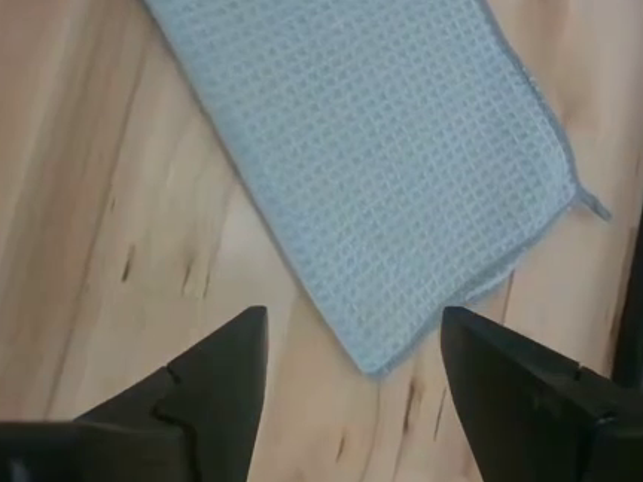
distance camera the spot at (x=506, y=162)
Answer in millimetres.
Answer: approx. 290 mm
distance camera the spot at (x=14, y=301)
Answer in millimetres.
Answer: approx. 200 mm
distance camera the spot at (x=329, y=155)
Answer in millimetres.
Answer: approx. 250 mm
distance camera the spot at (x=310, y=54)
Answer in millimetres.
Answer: approx. 246 mm
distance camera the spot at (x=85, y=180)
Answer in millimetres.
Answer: approx. 210 mm
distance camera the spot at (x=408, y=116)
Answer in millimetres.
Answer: approx. 266 mm
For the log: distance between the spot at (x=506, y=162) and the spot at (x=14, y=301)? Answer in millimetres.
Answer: approx. 266 mm
